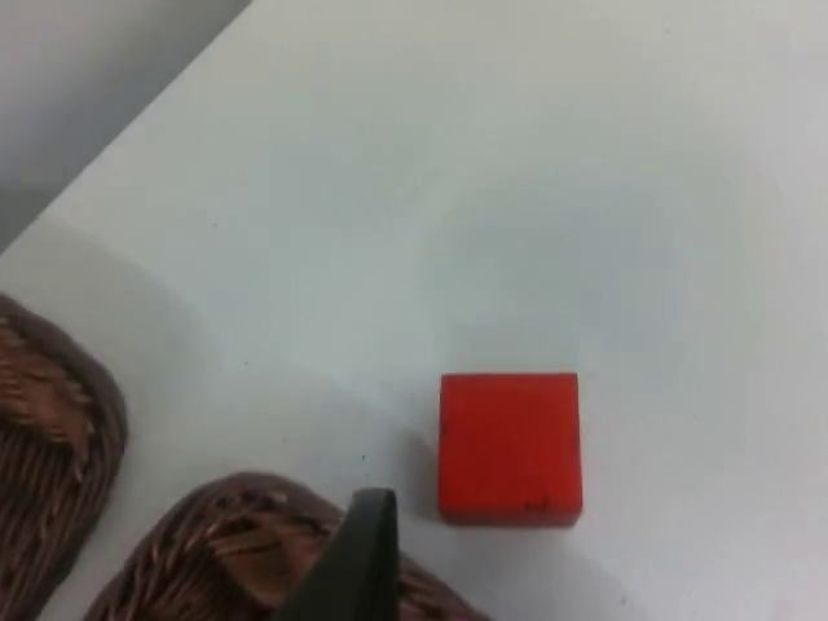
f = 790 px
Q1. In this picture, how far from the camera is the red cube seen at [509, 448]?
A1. approximately 10.6 in

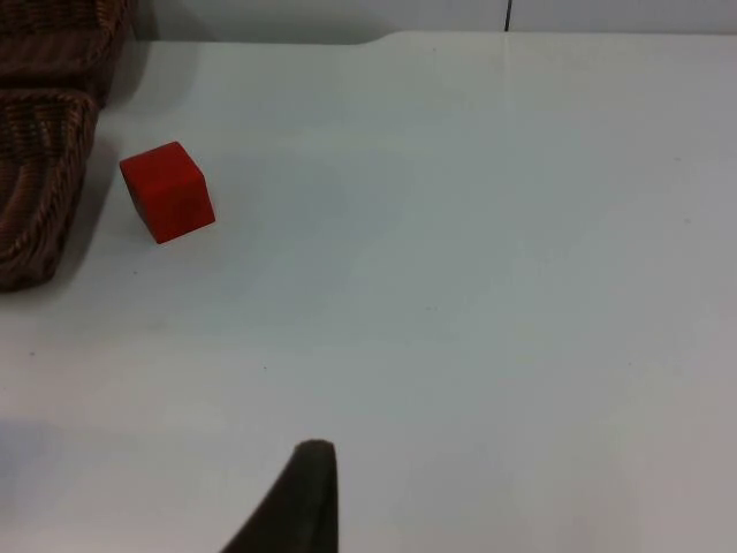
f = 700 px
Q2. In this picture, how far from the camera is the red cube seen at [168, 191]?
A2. approximately 20.3 in

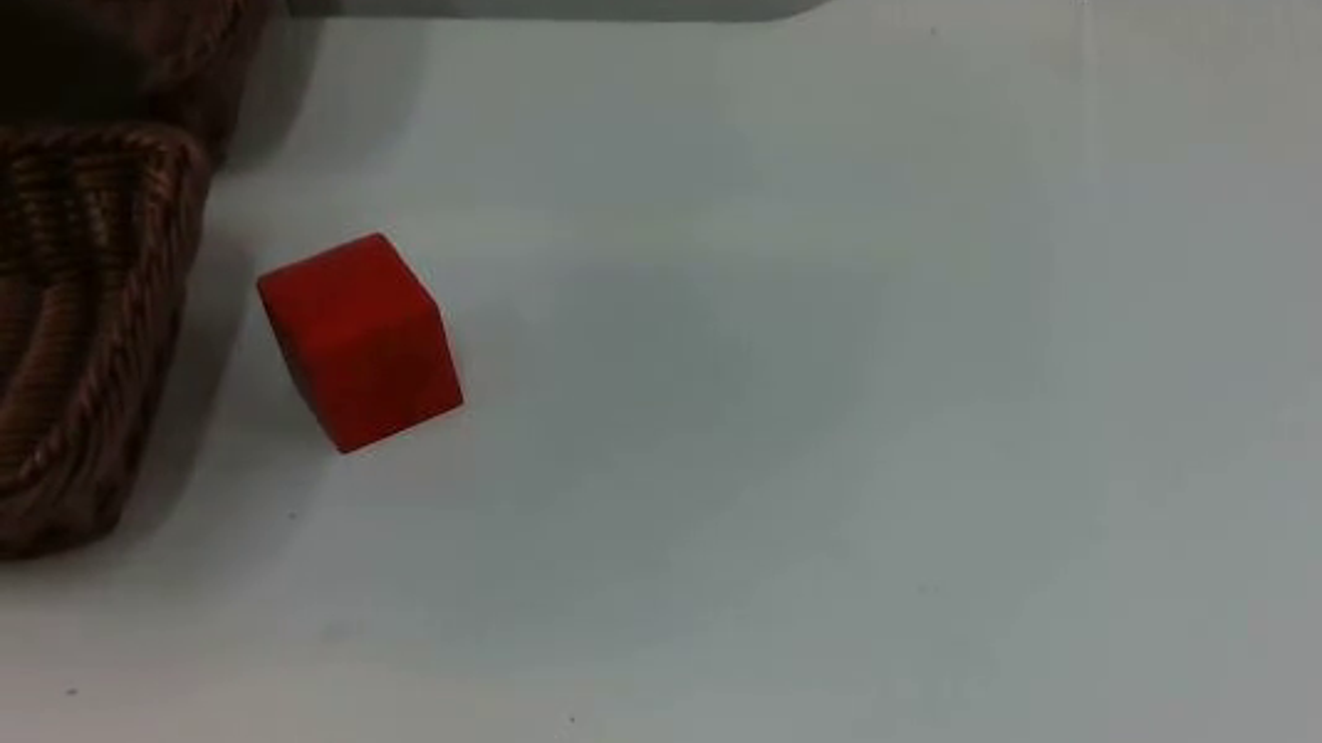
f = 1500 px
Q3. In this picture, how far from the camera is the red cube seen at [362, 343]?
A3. approximately 20.3 in

